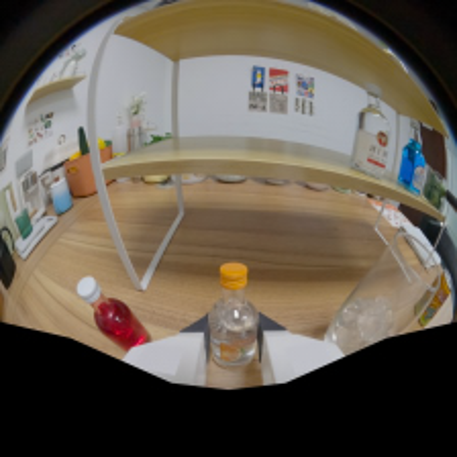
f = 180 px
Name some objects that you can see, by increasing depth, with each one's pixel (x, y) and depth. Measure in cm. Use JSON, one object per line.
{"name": "red liquid bottle", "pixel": [113, 317], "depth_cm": 10.2}
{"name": "flower vase", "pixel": [135, 121], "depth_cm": 101.3}

